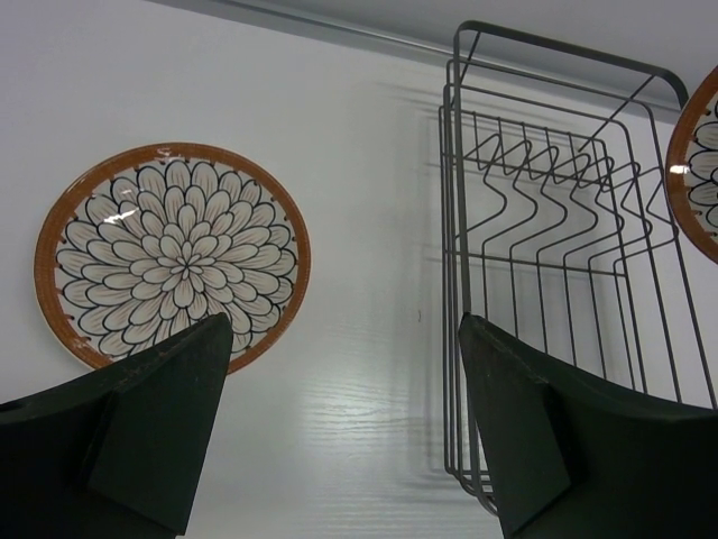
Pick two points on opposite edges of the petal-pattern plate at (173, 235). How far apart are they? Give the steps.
Real span ≈ 20.5 cm
Opposite edges: (36, 251), (309, 261)
Span in pixels = √((309 − 36)² + (261 − 251)²) = 273 px
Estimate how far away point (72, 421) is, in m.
0.067
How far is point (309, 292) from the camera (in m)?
0.389
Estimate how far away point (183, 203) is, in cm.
38.5
